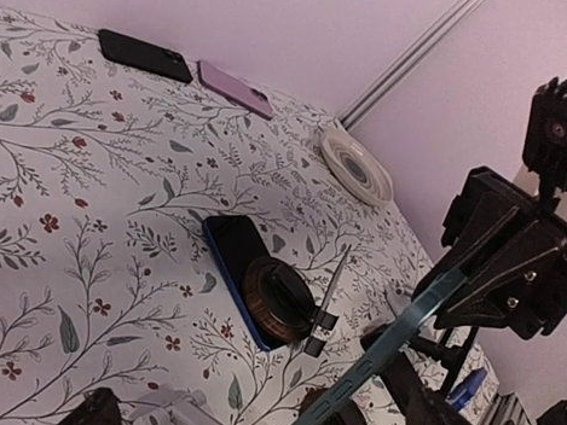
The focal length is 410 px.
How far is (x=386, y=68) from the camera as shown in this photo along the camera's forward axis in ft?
2.934

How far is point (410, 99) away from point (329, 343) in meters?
0.655

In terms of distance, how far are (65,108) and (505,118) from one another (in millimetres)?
787

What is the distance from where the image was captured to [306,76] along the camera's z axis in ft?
2.639

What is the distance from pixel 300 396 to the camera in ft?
1.166

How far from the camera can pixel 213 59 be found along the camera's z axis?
65.5cm

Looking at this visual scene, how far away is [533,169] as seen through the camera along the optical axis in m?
0.190

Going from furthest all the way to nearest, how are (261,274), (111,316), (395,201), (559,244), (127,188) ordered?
(395,201) > (261,274) > (127,188) > (111,316) > (559,244)

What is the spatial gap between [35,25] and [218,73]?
310mm

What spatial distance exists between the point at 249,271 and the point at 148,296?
109mm

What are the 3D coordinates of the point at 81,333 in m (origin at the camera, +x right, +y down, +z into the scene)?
(-0.139, 0.085, 0.254)

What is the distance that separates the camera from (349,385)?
0.469ft

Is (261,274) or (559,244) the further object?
(261,274)

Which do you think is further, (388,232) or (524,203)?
(388,232)

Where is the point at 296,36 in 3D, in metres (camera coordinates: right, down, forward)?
(0.026, -0.316, 0.697)

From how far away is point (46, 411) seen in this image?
0.670 feet

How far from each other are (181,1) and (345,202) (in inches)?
16.11

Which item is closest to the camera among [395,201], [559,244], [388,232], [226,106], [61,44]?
[559,244]

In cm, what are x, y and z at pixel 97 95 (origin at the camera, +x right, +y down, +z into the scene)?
(-20.8, -13.1, 41.8)

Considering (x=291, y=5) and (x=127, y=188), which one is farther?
(x=291, y=5)

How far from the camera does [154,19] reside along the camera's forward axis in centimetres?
53.5

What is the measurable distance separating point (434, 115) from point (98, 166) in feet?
2.391

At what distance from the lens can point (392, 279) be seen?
2.067 feet
